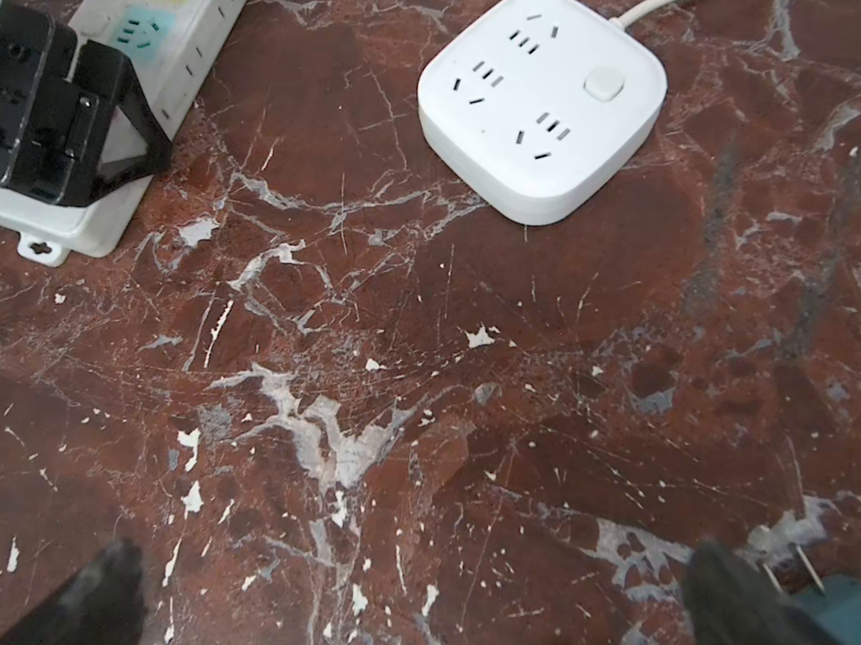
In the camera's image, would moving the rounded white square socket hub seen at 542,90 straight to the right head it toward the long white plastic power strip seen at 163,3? no
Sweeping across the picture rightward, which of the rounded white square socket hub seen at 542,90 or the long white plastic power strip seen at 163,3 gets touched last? the rounded white square socket hub
